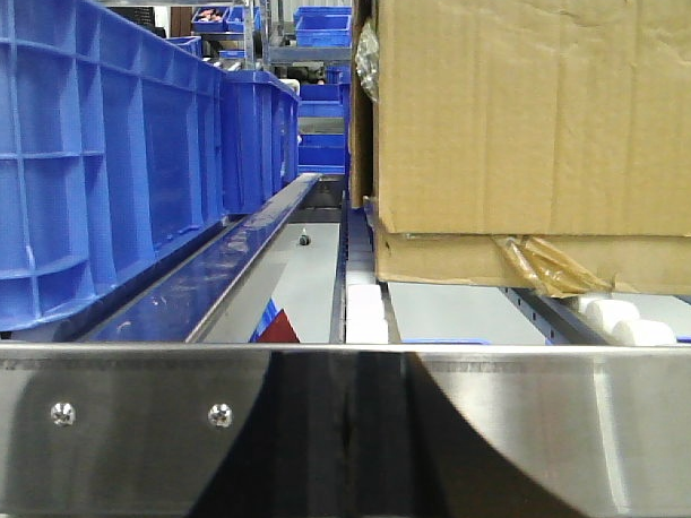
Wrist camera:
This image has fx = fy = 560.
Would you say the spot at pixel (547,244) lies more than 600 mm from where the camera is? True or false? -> false
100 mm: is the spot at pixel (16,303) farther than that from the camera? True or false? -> true
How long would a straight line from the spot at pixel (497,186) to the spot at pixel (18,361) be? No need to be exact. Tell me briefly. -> ~264 mm
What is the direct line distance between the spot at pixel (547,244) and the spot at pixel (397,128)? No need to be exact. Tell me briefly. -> Looks like 117 mm.
